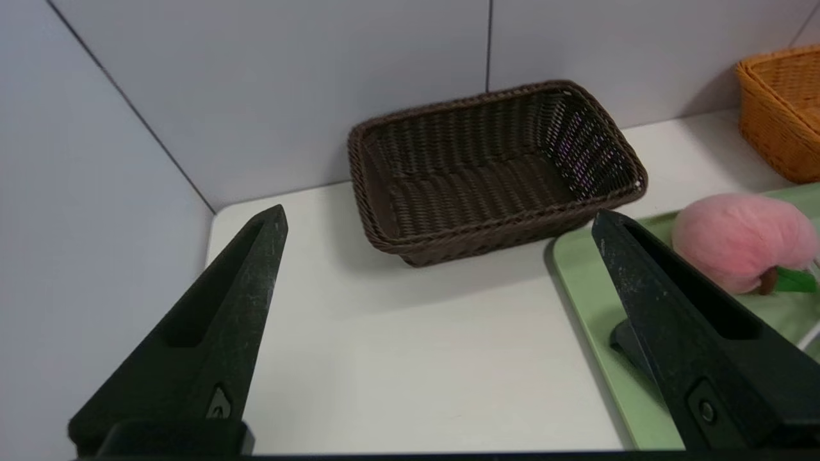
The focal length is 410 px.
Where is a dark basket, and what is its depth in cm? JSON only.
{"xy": [493, 173], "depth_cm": 56.0}
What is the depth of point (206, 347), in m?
0.07
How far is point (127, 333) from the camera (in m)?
0.39
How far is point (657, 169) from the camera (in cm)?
55.1
